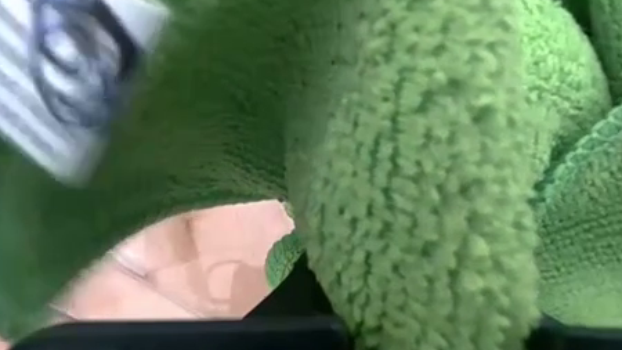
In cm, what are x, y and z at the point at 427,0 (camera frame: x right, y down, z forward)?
(1.6, -2.3, 5.8)

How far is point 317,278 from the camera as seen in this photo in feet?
0.23

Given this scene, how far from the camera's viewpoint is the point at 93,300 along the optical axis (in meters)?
0.26

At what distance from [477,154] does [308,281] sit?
1.25 inches

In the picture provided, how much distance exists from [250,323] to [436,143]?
3.3 cm

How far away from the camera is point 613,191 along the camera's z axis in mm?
100

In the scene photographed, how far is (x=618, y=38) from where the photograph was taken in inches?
3.67

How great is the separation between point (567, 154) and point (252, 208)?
0.20 m

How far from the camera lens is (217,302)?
0.850ft

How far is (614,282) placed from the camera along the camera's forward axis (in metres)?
0.10

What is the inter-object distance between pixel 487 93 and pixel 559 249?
0.221 ft

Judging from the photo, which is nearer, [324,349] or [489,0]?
[324,349]

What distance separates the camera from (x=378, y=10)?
6.2 cm

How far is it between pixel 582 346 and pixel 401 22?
0.04 meters

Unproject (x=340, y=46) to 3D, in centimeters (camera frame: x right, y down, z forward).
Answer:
(0.5, -2.0, 6.8)

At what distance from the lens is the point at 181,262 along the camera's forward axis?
0.26m

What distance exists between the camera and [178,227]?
267mm

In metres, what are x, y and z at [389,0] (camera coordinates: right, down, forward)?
(0.011, -0.024, 0.061)

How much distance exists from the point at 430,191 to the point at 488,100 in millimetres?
14

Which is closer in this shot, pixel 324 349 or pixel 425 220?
pixel 324 349
